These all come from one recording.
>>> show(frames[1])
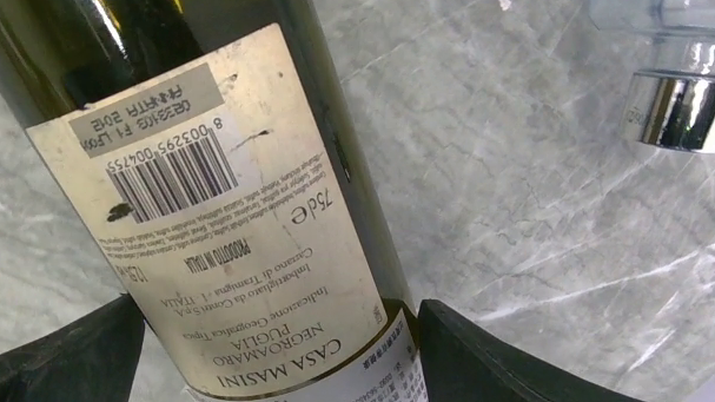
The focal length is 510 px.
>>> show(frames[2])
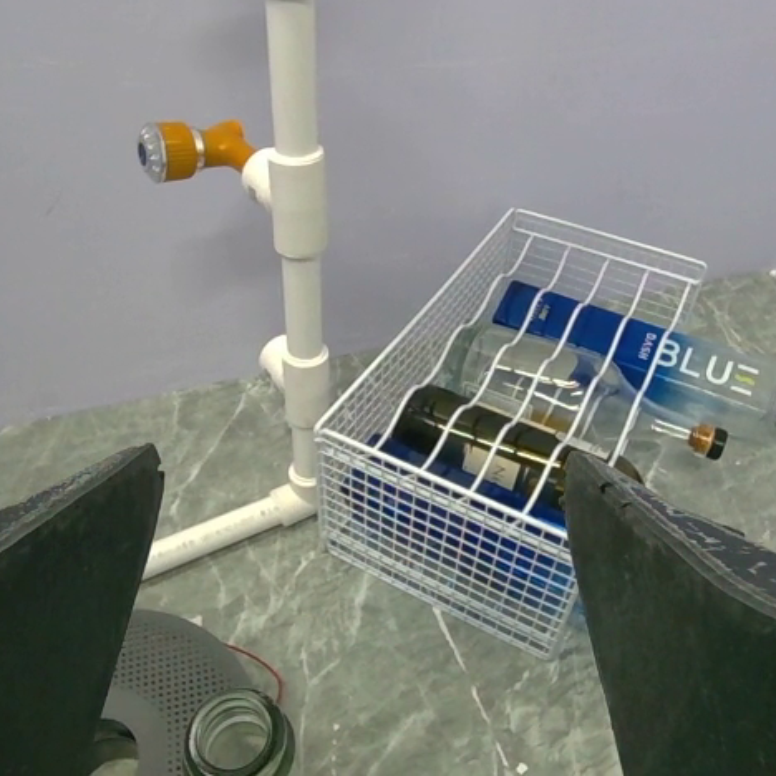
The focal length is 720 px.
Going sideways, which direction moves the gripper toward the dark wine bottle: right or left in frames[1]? Left.
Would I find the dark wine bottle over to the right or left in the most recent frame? Right.
